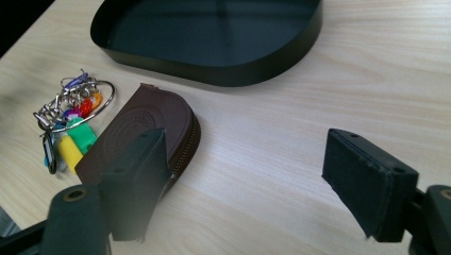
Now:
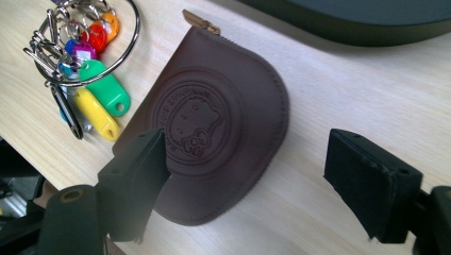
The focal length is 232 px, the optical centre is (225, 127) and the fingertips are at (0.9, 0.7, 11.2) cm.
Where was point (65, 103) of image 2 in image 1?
[50, 148]
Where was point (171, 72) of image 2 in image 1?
[123, 110]
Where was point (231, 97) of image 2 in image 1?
[157, 116]
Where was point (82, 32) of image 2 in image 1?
[76, 104]
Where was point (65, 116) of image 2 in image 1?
[47, 157]
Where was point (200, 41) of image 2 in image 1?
[143, 92]
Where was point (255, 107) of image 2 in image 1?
[170, 119]
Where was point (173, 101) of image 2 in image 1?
[122, 125]
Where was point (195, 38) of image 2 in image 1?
[141, 91]
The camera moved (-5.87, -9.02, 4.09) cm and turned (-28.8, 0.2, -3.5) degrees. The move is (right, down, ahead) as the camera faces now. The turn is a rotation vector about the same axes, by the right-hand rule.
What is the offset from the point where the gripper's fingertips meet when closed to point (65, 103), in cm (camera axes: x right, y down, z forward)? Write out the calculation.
Same point in image 1: (50, 148)
Lens distortion: small
Corrected for the turn = (50, 148) rotated by (28.8, -0.2, 3.5) degrees = (34, 13)
Parallax in y = 13 − 103 = -90 px
Pixels from centre = 13 − 127 = -114 px
Depth = (focal length × move down − pixels from centre × move ahead) ÷ parallax = (232 × (-9.02) − (-114) × 4.09) ÷ (-90) = (-2092.64 − (-466.26)) ÷ (-90) = -1626.38 ÷ (-90) = 18.1 cm
Right of the camera = (x − centre x) × depth ÷ focal length = (65 − 225) × 18.1 ÷ 232 = -12.5 cm
Down from the camera = (y − centre y) × depth ÷ focal length = (103 − 127) × 18.1 ÷ 232 = -1.9 cm
Offset = (right, down, depth) − fingertips = (-12.5, -1.9, 18.1) − (0.9, 0.7, 11.2) = (-13.4, -2.6, 6.9) cm
Between the fingers? no
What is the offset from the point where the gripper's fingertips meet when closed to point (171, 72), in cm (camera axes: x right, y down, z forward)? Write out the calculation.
Same point in image 1: (123, 110)
Lens distortion: small
Corrected for the turn = (123, 110) rotated by (28.8, -0.2, 3.5) degrees = (107, -32)
Parallax in y = -32 − 72 = -104 px
Pixels from centre = -32 − 127 = -159 px
Depth = (focal length × move down − pixels from centre × move ahead) ÷ parallax = (232 × (-9.02) − (-159) × 4.09) ÷ (-104) = (-2092.64 − (-650.31)) ÷ (-104) = -1442.33 ÷ (-104) = 13.9 cm
Right of the camera = (x − centre x) × depth ÷ focal length = (171 − 225) × 13.9 ÷ 232 = -3.2 cm
Down from the camera = (y − centre y) × depth ÷ focal length = (72 − 127) × 13.9 ÷ 232 = -3.3 cm
Offset = (right, down, depth) − fingertips = (-3.2, -3.3, 13.9) − (0.9, 0.7, 11.2) = (-4.1, -4.0, 2.7) cm
Between the fingers? no
